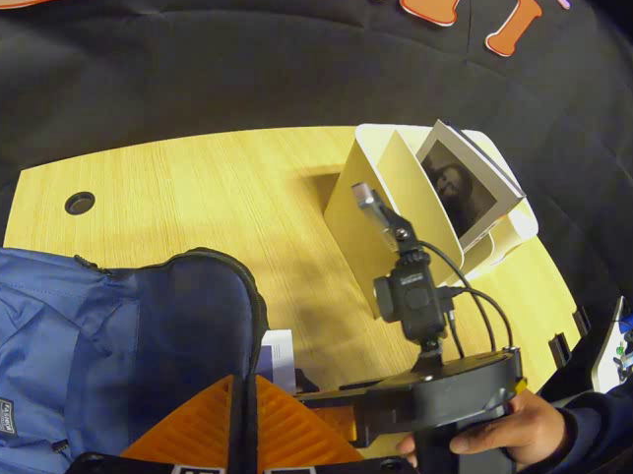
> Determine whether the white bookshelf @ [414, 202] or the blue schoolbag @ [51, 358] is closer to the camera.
the blue schoolbag
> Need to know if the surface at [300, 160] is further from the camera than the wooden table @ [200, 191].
yes
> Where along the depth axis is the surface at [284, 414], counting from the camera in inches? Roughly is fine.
4 in
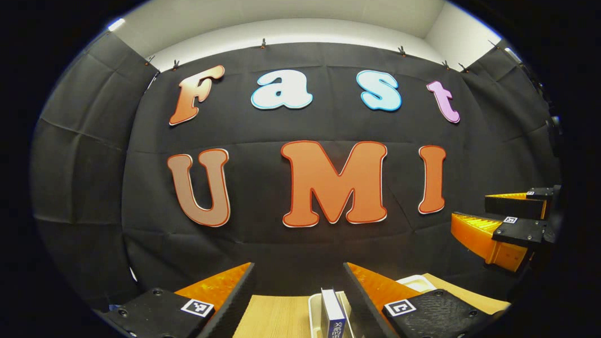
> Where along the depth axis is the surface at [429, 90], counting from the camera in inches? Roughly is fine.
22 in
